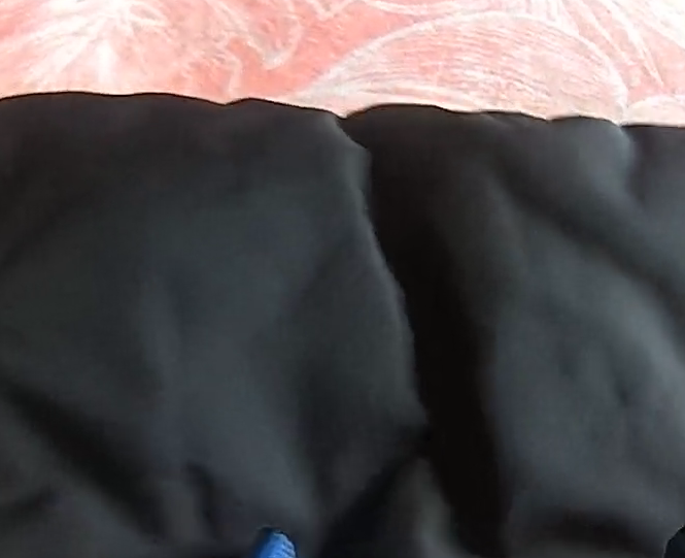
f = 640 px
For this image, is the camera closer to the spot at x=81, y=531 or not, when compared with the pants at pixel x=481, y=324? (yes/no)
yes

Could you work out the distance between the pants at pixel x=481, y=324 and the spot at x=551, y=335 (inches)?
0.7

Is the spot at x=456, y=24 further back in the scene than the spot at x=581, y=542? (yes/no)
yes

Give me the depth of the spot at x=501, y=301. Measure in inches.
5.8

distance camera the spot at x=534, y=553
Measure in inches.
4.9

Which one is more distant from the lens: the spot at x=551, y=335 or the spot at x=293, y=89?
spot at x=293, y=89

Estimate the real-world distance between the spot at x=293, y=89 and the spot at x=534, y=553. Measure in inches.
7.0

